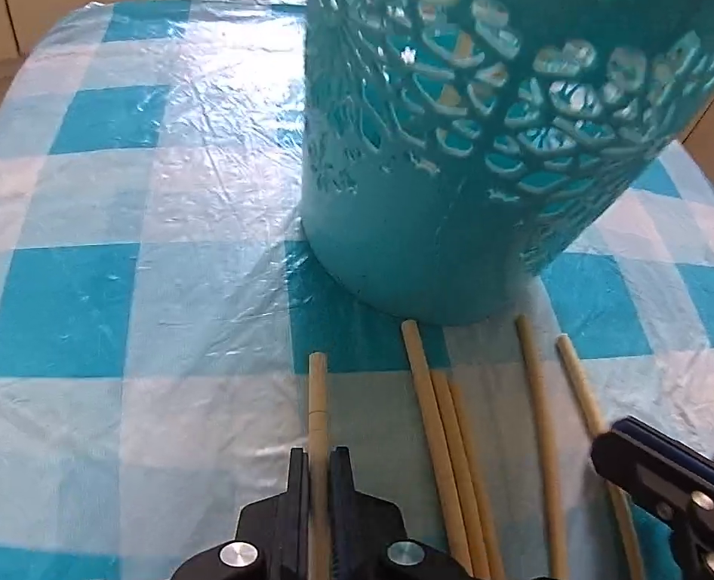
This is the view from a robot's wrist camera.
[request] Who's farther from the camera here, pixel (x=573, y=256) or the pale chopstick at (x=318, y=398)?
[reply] pixel (x=573, y=256)
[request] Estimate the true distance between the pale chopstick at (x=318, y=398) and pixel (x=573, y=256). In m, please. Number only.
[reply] 0.142
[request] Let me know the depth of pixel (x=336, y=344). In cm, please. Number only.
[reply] 15.6
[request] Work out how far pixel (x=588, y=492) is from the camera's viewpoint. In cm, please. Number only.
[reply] 14.3
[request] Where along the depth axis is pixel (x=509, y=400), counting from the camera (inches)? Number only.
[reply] 6.2
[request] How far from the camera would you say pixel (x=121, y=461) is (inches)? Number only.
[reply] 4.6
